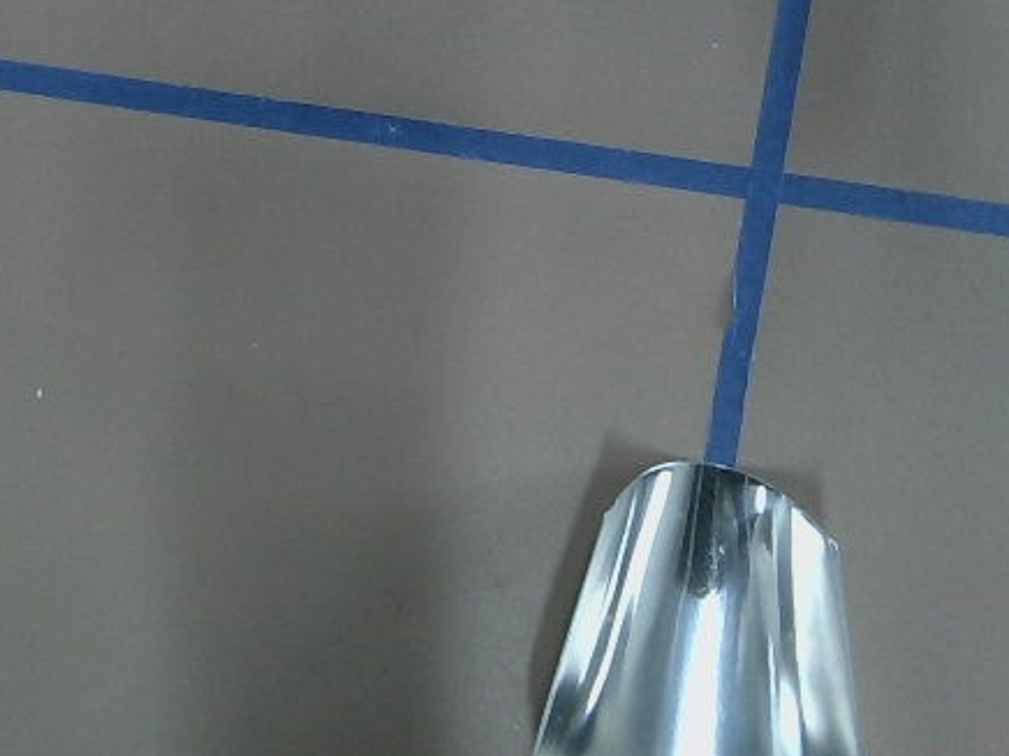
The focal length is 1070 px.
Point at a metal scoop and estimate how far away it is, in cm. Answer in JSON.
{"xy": [704, 669], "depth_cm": 31.6}
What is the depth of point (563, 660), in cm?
32.8
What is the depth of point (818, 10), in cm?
33.4
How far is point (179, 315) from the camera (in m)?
0.35
